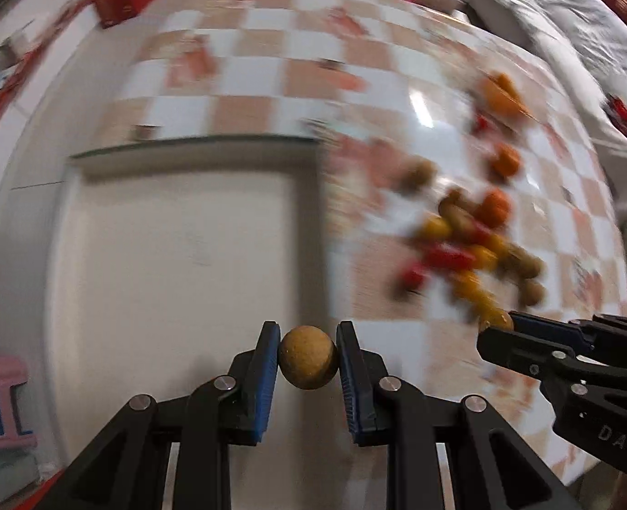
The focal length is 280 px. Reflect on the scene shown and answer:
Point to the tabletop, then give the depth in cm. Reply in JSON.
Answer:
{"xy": [260, 78], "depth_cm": 24.1}

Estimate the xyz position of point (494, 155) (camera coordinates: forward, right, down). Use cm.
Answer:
(23.9, 19.0, -10.4)

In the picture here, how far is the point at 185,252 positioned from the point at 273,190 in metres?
0.079

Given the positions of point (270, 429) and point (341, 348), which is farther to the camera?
point (270, 429)

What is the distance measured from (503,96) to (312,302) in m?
0.299

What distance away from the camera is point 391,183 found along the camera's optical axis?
22.6 centimetres

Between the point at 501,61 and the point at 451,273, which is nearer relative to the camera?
the point at 451,273

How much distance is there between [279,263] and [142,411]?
14.2cm

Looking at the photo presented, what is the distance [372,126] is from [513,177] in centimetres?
15.6

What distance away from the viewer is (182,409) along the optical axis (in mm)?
68

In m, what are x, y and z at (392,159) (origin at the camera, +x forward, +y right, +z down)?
(0.232, 0.070, -0.084)

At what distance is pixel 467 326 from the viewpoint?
20.3 centimetres

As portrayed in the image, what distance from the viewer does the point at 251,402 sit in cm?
7.3

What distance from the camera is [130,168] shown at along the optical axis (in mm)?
195

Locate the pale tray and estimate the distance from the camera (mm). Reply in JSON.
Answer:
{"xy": [169, 265], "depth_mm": 182}

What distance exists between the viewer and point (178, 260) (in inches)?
7.24

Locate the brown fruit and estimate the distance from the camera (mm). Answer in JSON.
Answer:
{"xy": [308, 364], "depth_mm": 102}

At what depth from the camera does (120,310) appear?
6.65 inches

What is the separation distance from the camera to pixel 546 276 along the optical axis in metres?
0.224

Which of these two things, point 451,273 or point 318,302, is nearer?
point 318,302
